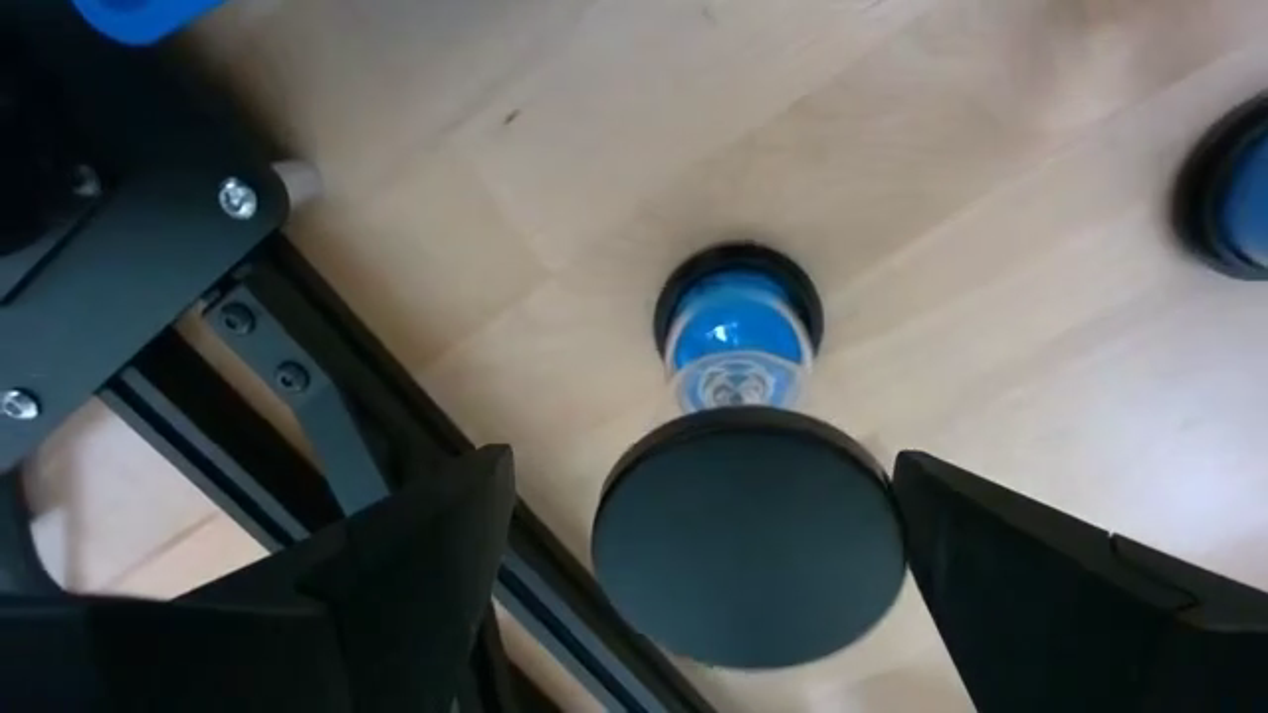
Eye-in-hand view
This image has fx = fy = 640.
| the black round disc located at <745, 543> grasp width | 0.043 metres |
